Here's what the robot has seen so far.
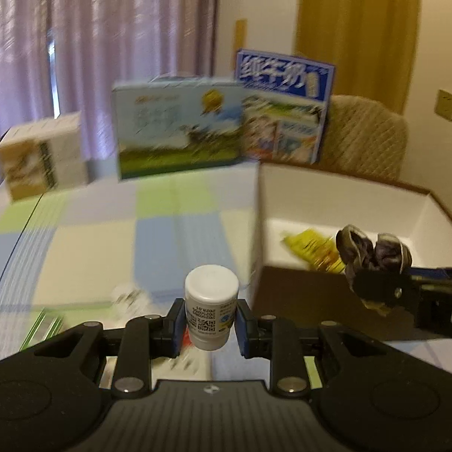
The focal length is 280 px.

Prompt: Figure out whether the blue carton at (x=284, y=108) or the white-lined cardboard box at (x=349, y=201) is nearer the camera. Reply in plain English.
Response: The white-lined cardboard box, I think.

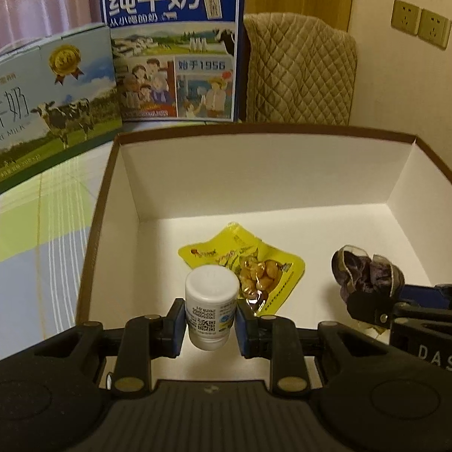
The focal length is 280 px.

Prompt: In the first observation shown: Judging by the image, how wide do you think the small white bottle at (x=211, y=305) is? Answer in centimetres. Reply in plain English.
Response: roughly 2.4 centimeters

